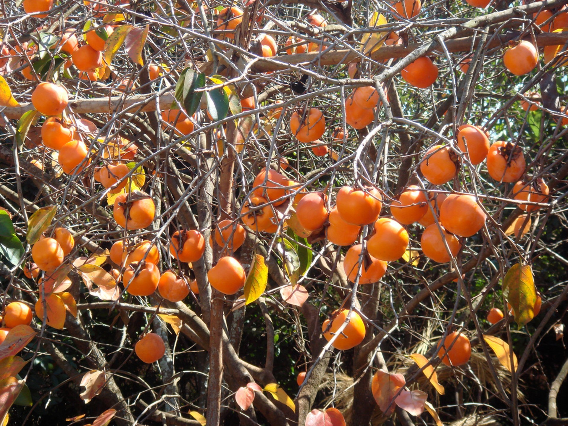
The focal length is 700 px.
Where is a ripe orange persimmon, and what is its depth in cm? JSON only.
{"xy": [461, 215], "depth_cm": 95.2}
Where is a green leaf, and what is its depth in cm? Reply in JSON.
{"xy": [520, 292], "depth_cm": 106.8}
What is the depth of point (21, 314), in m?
1.357
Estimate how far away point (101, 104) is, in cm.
144.7
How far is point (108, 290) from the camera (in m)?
1.298
